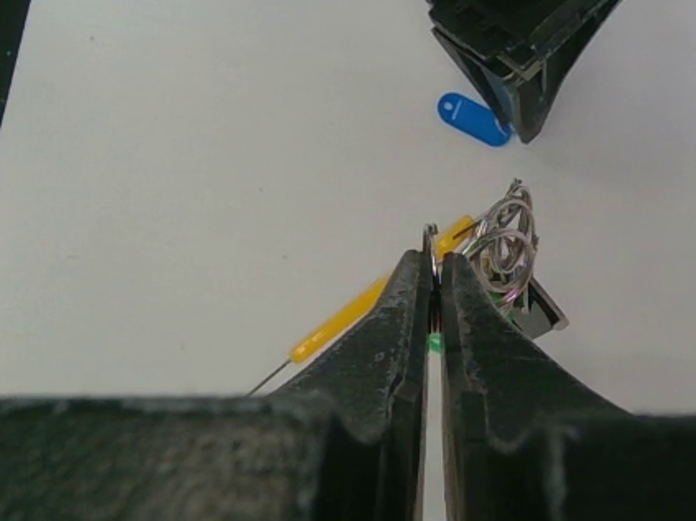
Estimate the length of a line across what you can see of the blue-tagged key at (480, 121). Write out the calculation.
Actual size ≈ 4.8 cm
Endpoints: (440, 102), (511, 137)
Size in pixels = √((511 − 440)² + (137 − 102)²) = 79 px
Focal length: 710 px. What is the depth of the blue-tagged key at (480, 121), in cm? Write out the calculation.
Depth = focal length × actual size ÷ size in pixels = 710 × 4.8 ÷ 79 = 43.1 cm
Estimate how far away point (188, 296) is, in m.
0.328
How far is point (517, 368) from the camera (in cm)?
8.6
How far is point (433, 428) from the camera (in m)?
0.072
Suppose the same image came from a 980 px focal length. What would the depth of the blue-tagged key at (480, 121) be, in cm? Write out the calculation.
Depth = focal length × actual size ÷ size in pixels = 980 × 4.8 ÷ 79 = 59.5 cm
